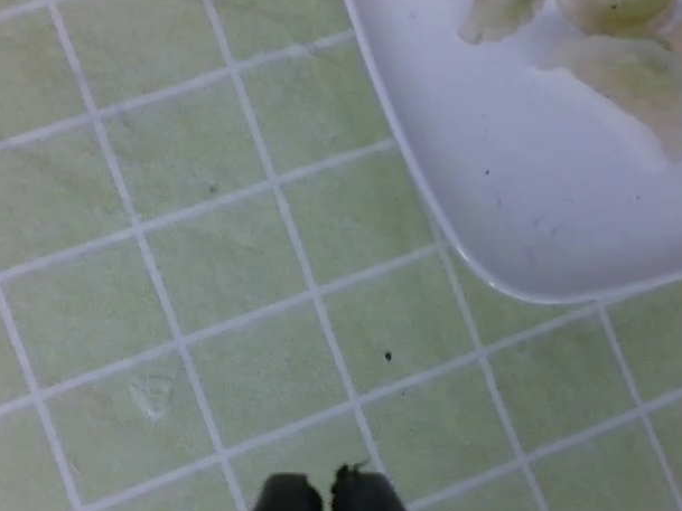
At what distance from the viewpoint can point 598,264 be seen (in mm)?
348

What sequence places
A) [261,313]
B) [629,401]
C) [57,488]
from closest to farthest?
[57,488]
[261,313]
[629,401]

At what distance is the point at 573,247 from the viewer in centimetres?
34.9

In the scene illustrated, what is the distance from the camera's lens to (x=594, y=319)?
0.357 metres

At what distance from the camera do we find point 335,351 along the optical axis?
1.101 ft

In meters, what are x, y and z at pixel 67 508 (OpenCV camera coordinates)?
(-0.085, 0.079, 0.311)

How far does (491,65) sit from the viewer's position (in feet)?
1.159

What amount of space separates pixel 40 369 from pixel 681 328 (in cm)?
22.1

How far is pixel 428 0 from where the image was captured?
0.351m

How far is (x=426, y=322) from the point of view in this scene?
0.344 metres

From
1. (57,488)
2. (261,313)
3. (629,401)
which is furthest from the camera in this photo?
(629,401)

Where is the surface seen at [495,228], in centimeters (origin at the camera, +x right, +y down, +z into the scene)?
(5.2, -0.9, 34.2)

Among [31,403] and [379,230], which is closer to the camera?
[31,403]

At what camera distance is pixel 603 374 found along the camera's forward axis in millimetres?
356

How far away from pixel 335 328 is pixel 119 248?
76mm

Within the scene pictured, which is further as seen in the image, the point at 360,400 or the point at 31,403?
the point at 360,400

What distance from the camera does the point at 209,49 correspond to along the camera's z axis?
33.8 cm

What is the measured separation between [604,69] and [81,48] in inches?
6.76

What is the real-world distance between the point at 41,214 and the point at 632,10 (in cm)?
21.0

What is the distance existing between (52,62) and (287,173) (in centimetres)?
8.4

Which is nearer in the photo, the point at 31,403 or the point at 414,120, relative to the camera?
the point at 31,403

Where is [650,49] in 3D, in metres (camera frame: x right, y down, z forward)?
(0.100, -0.067, 0.337)

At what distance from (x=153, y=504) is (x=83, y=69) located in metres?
0.143
